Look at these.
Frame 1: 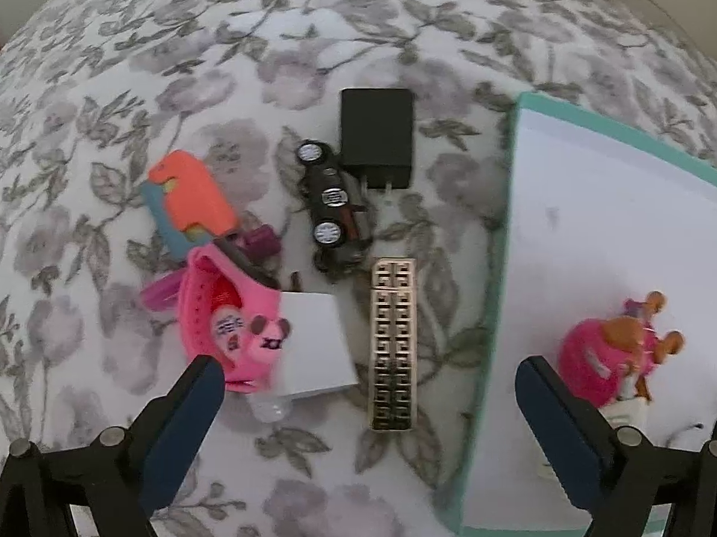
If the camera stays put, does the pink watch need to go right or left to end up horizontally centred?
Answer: right
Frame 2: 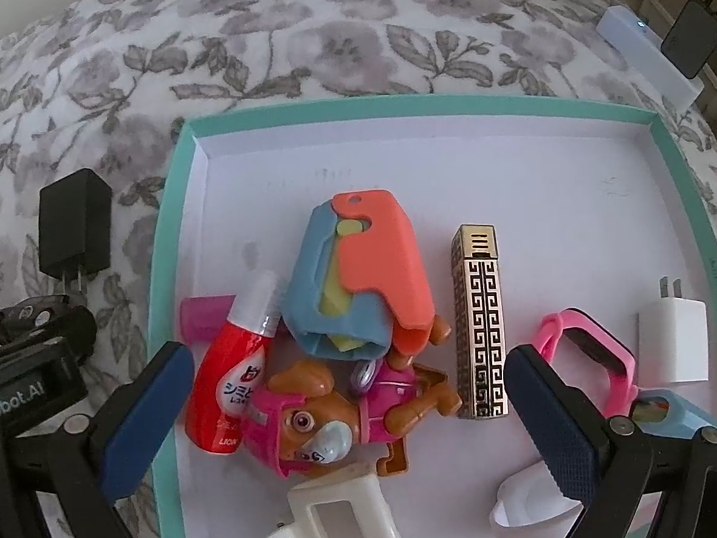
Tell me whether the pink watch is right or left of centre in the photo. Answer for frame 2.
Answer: right
